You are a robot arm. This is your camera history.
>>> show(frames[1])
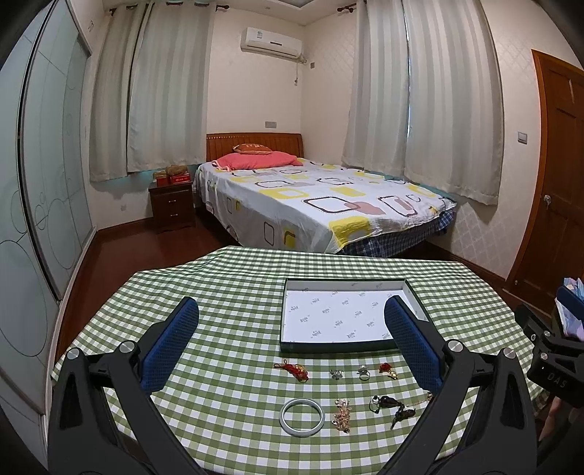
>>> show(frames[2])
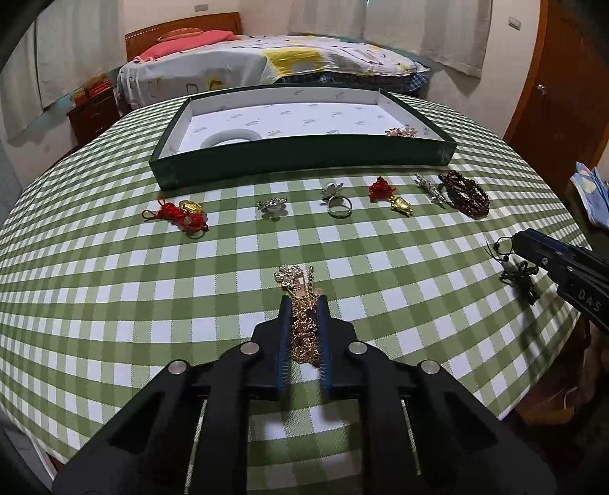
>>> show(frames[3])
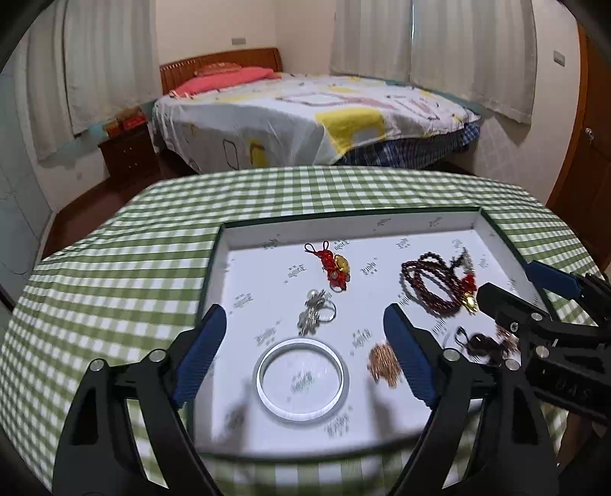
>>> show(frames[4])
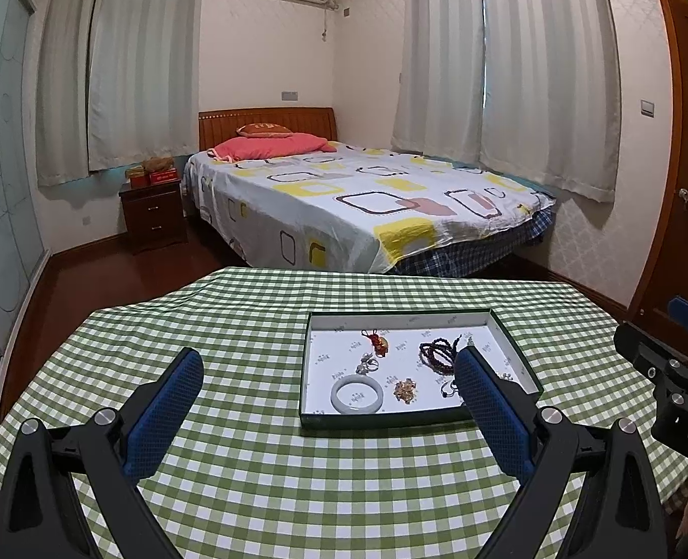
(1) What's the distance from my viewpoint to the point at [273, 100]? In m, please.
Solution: 2.45
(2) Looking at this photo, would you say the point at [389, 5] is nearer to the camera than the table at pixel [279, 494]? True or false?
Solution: false
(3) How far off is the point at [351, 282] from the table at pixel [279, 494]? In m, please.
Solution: 0.50
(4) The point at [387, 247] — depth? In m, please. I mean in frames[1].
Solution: 1.06
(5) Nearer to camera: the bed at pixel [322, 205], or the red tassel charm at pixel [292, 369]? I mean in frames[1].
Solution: red tassel charm
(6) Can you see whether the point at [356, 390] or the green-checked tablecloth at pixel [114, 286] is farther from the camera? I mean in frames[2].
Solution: green-checked tablecloth at pixel [114, 286]
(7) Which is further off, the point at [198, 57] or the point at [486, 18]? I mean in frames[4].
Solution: point at [198, 57]
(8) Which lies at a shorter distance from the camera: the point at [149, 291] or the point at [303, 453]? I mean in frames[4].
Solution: point at [303, 453]
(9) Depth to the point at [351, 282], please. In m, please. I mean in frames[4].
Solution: 0.71
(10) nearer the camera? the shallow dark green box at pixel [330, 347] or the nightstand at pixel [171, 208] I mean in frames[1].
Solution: shallow dark green box
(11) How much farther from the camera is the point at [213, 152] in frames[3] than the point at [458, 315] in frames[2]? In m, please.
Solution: 0.72
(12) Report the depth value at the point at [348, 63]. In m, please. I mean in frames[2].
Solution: 0.66
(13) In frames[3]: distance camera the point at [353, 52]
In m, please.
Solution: 1.43
